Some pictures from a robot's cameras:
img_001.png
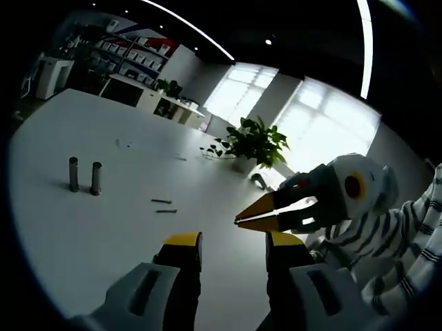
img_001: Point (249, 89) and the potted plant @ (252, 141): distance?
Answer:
3.05 meters.
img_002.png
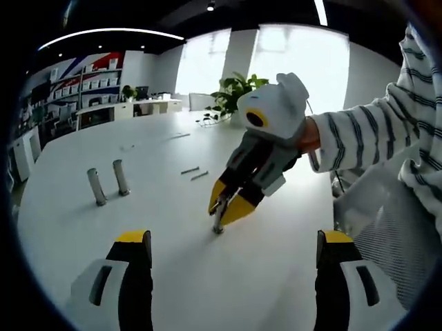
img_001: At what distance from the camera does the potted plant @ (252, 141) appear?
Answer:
0.85 meters.
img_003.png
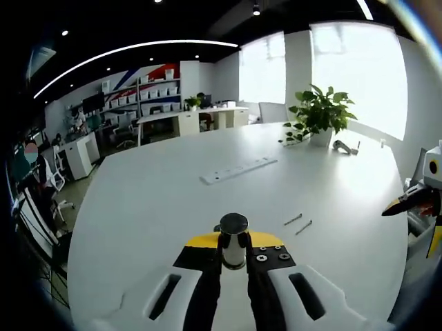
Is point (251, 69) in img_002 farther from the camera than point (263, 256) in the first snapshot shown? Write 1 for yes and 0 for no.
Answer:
1
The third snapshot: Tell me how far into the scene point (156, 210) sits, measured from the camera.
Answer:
0.31 meters.
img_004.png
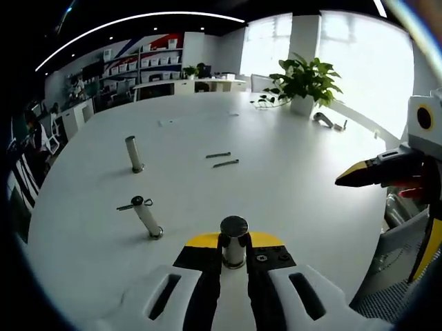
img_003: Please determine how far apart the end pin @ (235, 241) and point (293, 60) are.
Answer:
3.15 meters.
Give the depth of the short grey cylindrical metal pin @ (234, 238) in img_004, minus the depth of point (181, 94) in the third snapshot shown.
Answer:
-4.31 meters.
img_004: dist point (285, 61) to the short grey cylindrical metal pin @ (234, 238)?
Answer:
0.85 meters.
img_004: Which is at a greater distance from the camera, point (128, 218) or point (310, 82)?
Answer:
Point (310, 82).
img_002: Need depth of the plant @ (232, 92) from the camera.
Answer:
0.81 meters.
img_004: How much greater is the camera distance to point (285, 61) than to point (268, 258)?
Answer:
0.52 meters.
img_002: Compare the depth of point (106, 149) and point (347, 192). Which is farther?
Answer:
Point (106, 149).
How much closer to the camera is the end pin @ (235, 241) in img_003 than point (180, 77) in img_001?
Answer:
4.25 meters.
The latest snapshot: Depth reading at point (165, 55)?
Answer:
3.40 meters.
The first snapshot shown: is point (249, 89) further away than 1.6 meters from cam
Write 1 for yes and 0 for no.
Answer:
1
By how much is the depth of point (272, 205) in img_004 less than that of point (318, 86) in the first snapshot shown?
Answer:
1.97 meters.
